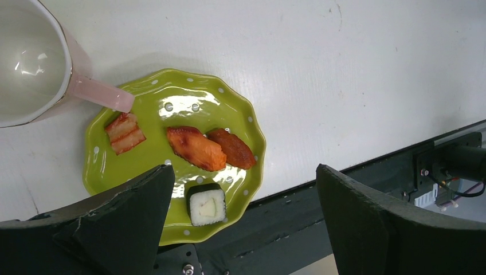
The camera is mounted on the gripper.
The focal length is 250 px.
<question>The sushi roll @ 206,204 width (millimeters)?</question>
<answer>42 millimeters</answer>
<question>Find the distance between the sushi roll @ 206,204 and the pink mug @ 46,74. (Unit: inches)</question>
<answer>7.9 inches</answer>
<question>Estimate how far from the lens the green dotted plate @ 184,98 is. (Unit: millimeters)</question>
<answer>276 millimeters</answer>
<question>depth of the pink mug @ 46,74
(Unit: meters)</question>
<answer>0.226 meters</answer>
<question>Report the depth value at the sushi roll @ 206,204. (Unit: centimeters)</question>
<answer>27.9 centimeters</answer>
